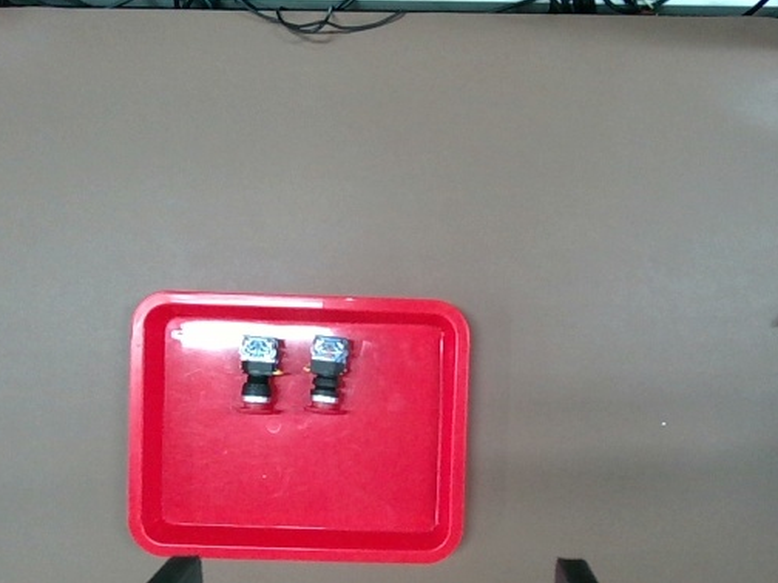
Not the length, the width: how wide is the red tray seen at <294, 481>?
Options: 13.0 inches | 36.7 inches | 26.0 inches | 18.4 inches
13.0 inches
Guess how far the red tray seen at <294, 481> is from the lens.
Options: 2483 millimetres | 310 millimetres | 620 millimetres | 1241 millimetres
620 millimetres
